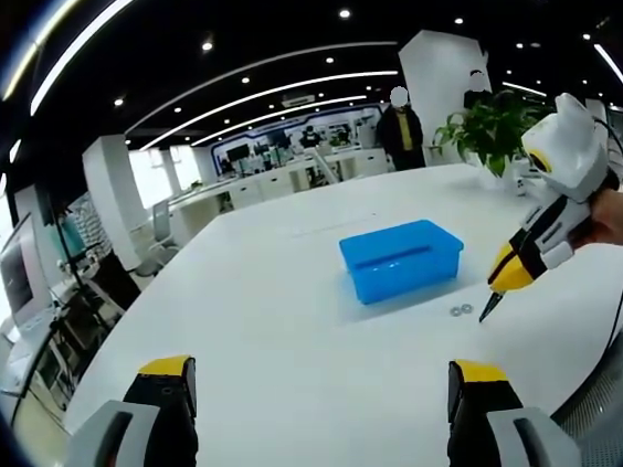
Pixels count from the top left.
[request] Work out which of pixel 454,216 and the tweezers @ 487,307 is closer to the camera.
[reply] the tweezers @ 487,307
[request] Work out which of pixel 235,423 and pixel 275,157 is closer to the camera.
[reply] pixel 235,423
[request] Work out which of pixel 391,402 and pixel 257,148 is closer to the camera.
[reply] pixel 391,402
